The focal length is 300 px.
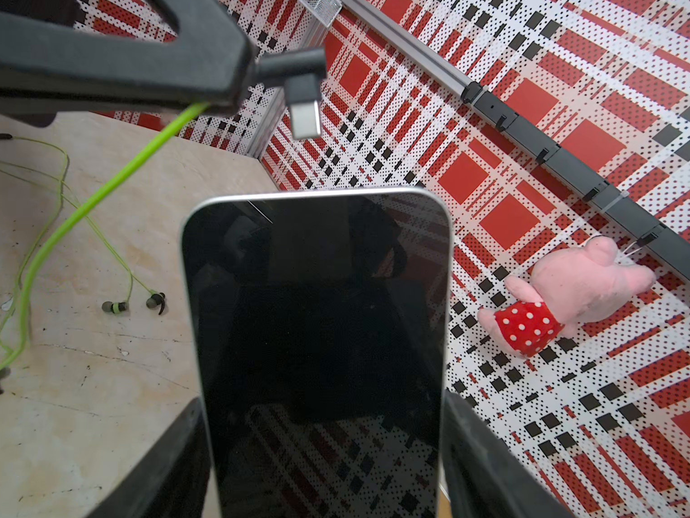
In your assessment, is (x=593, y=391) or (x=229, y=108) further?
(x=593, y=391)

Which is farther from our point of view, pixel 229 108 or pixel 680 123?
pixel 680 123

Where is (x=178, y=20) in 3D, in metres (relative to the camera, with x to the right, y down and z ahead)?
(-0.039, -0.052, 0.067)

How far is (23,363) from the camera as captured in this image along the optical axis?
271 mm

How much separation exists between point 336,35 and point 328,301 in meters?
0.87

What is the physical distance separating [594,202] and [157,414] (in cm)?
62.6

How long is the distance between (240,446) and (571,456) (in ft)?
2.11

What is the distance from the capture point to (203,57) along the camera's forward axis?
6.9cm

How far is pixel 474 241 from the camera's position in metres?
0.61

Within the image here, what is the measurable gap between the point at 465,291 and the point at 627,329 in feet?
0.75

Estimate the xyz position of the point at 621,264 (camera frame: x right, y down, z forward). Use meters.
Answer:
(0.403, 0.006, 0.476)

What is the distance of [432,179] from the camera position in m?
0.65

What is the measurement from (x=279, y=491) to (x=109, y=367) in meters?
0.33

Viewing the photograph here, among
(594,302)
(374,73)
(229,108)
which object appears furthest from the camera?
(374,73)

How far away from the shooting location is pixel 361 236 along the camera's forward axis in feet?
0.26

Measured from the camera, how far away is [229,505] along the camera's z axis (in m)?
0.09

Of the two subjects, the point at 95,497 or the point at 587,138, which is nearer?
the point at 95,497

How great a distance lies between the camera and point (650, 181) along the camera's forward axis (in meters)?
0.46

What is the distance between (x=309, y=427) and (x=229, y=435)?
2.3 cm

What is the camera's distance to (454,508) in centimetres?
8.9

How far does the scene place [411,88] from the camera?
0.66 metres

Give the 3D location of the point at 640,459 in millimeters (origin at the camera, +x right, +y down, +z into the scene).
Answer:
(424, 269, 477)

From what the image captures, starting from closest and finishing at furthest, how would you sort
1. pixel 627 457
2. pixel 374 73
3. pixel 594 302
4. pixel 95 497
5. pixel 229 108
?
pixel 229 108
pixel 95 497
pixel 594 302
pixel 627 457
pixel 374 73
